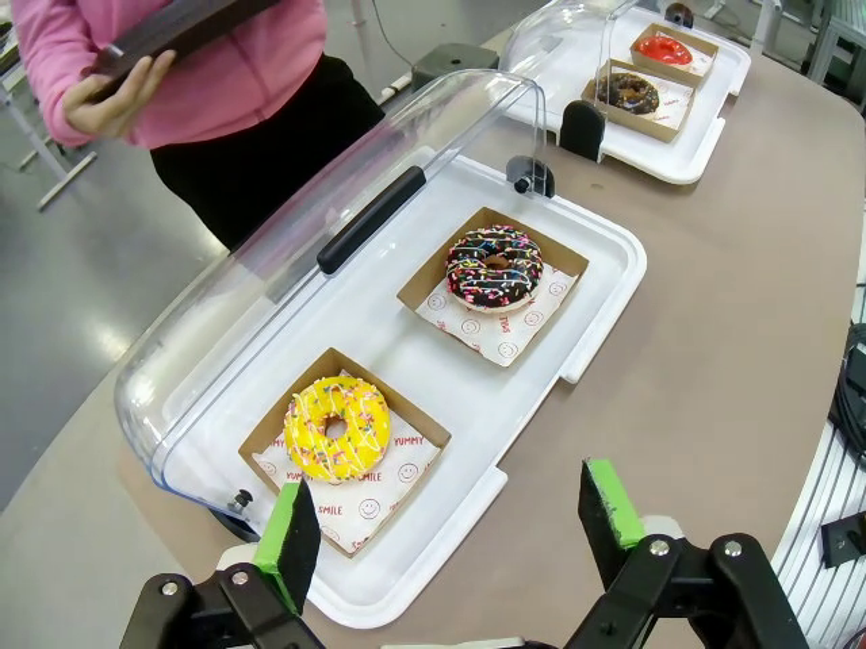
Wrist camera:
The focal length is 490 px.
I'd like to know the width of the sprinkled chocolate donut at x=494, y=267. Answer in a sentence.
Edge to edge, the sprinkled chocolate donut at x=494, y=267 spans 9.1 centimetres.
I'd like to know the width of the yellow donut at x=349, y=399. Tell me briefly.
Edge to edge, the yellow donut at x=349, y=399 spans 9.1 centimetres.
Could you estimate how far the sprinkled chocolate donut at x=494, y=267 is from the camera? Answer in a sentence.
The range from the camera to the sprinkled chocolate donut at x=494, y=267 is 45.6 centimetres.
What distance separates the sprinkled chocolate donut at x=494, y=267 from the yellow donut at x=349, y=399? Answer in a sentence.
The yellow donut at x=349, y=399 lies at a distance from the sprinkled chocolate donut at x=494, y=267 of about 18.1 centimetres.
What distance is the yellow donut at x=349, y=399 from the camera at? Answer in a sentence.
The yellow donut at x=349, y=399 is at a depth of 40.9 centimetres.
